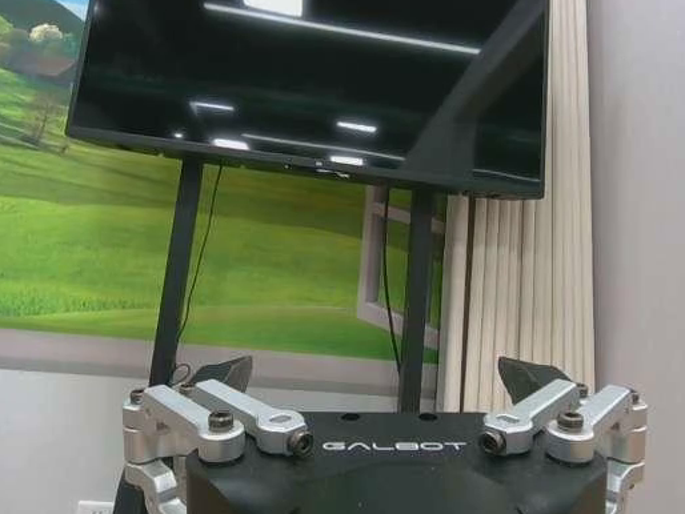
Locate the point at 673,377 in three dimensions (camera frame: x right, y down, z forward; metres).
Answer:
(0.650, 0.237, 1.011)

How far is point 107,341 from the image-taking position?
3.736 ft

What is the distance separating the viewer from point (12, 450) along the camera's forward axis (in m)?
1.082

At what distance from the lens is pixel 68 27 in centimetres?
121.6

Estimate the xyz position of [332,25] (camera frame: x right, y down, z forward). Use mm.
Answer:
(-21, -475, 1061)

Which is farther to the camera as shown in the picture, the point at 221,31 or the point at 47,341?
the point at 47,341

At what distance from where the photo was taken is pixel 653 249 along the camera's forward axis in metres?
1.085

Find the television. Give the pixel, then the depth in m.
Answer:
[319, 57], 1.049 m

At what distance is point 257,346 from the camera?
1.188 meters

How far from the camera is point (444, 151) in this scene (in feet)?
3.501

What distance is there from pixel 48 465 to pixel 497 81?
124.2cm

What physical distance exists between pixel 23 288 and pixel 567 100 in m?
1.331

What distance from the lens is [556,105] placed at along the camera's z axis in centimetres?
126.6

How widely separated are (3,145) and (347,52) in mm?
787

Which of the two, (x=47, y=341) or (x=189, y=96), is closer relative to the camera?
(x=189, y=96)

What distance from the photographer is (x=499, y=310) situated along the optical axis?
1.161 meters

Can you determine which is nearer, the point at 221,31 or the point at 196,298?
the point at 221,31

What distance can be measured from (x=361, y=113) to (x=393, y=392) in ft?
2.096
